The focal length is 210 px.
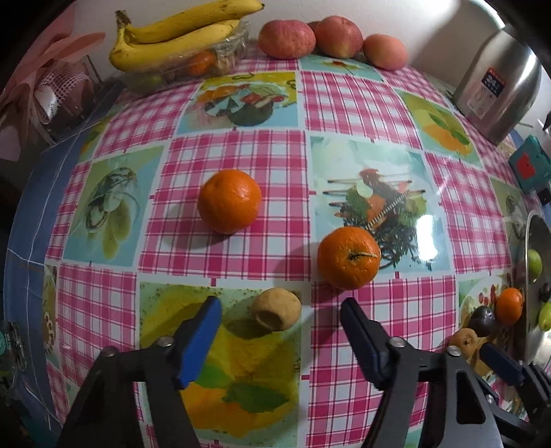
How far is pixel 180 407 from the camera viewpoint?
42 mm

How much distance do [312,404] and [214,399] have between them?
64 mm

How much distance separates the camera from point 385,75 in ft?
0.684

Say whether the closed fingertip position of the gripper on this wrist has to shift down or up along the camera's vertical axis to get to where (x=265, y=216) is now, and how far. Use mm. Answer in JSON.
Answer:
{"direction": "up", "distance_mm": 53}

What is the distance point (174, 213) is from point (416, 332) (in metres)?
0.197

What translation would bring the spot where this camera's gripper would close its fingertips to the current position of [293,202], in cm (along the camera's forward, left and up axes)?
(1.5, -1.0, 6.3)

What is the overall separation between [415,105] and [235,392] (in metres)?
0.349

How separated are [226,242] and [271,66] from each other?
242 millimetres

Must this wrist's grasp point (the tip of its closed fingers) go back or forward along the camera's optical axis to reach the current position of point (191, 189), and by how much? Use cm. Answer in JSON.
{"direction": "forward", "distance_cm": 1.9}

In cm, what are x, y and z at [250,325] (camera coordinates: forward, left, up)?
(12.2, 1.7, -5.1)

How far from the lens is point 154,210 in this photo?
0.145 m

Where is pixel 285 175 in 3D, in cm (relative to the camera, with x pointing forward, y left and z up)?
(15.2, -0.5, 5.0)

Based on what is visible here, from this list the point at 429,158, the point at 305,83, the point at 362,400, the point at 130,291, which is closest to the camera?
the point at 362,400

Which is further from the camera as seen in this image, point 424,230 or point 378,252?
point 424,230

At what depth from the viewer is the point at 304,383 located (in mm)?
111

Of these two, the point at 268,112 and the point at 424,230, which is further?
the point at 268,112

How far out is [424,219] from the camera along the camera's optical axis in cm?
14.2

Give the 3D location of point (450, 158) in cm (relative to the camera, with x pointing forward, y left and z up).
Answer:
(16.3, -19.1, 9.4)

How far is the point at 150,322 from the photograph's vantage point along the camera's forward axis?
12.1 centimetres

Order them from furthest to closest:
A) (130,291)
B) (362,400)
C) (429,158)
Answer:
(429,158)
(130,291)
(362,400)

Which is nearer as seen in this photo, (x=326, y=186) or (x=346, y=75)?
(x=326, y=186)

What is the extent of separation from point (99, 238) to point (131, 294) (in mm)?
68

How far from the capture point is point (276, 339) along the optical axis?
0.120 meters

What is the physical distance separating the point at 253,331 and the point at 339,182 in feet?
0.397

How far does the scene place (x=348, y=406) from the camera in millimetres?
104

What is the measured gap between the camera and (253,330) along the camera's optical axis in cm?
12.1

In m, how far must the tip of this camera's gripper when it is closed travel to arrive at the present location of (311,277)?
0.024
